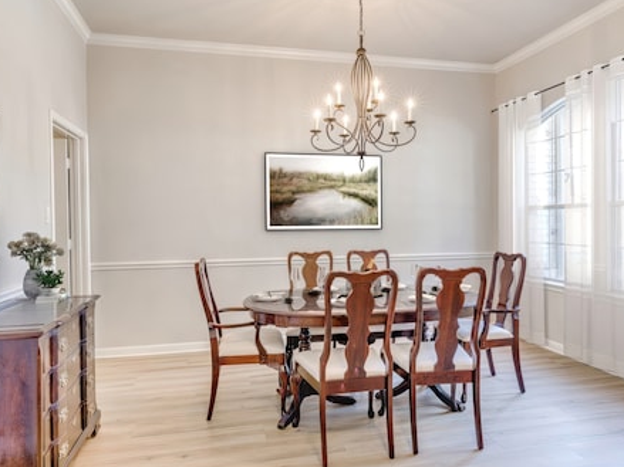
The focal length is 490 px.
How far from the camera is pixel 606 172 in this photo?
3.78 metres

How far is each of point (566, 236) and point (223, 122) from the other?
134 inches

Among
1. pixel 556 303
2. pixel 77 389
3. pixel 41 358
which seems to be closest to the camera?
pixel 41 358

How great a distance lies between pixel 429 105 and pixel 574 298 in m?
2.52

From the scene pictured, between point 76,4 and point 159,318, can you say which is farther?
point 159,318

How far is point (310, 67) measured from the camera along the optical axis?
16.6 feet

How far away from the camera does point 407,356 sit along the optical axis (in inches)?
113

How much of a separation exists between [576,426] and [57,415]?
2886 millimetres

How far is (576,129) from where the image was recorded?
4.13m

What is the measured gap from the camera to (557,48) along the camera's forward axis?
447 cm

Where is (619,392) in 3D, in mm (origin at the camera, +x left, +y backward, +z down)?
(-2251, -3460, 1165)

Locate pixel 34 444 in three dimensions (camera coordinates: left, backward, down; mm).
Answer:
(1157, -2150, 888)

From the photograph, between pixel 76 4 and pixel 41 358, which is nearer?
pixel 41 358

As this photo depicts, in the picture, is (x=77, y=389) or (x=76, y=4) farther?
(x=76, y=4)

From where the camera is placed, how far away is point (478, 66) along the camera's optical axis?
17.8 feet

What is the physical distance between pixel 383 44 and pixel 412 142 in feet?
3.54

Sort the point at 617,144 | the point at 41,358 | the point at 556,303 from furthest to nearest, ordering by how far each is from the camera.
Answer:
1. the point at 556,303
2. the point at 617,144
3. the point at 41,358

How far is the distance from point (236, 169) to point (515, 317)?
2.94 m

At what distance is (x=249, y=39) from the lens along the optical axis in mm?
4688

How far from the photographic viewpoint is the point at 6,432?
6.96ft

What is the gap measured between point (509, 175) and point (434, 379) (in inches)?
122

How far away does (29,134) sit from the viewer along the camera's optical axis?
10.6ft

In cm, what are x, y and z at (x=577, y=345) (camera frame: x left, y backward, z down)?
(-234, -418, 99)
